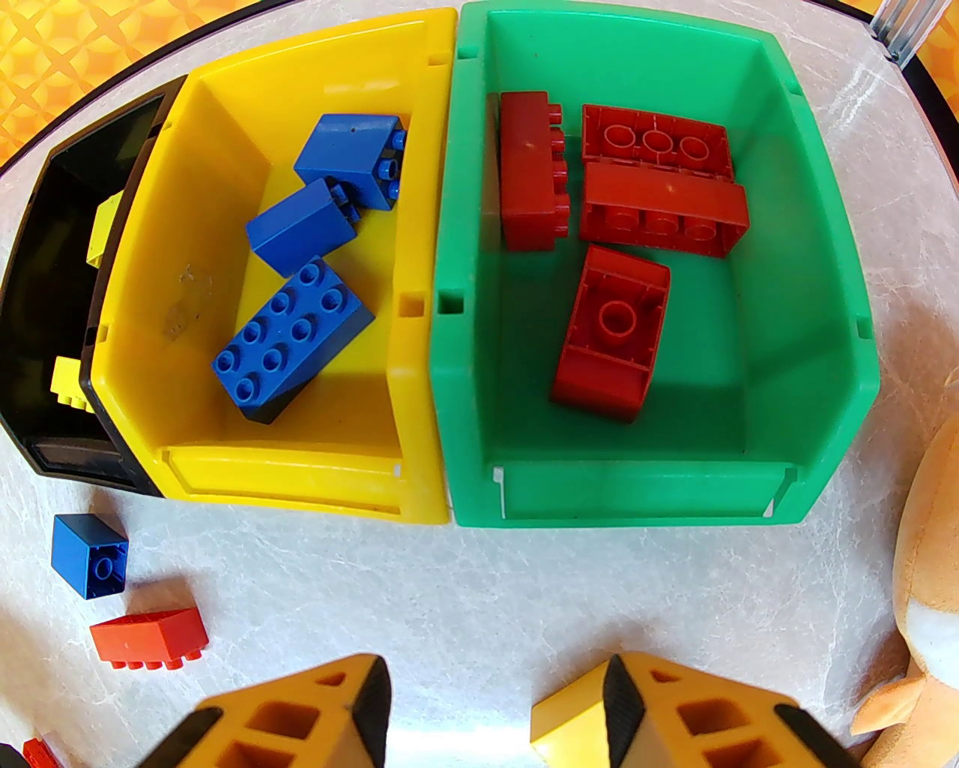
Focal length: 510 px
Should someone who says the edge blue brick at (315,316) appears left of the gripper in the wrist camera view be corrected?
no
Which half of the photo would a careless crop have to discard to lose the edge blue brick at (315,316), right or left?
left
